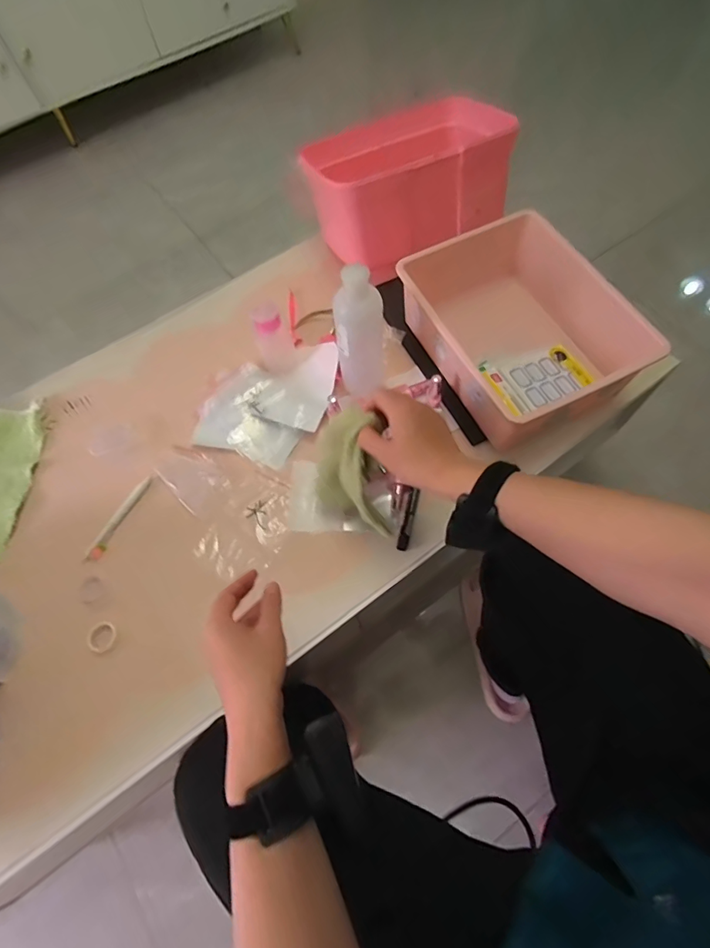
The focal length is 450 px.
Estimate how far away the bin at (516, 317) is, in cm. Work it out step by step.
Edges: (468, 233), (590, 408)
True size ≈ 31.2 cm
Size in the image = √((590 − 468)² + (408 − 233)²) = 213 px
Depth = focal length × true size / size in the image = 450 × 31.2 / 213 = 65.9 cm
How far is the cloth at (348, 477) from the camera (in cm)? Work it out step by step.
Edges: (351, 404), (357, 521)
True size ≈ 13.6 cm
Size in the image = √((357 − 351)² + (521 − 404)²) = 117 px
Depth = focal length × true size / size in the image = 450 × 13.6 / 117 = 52.3 cm
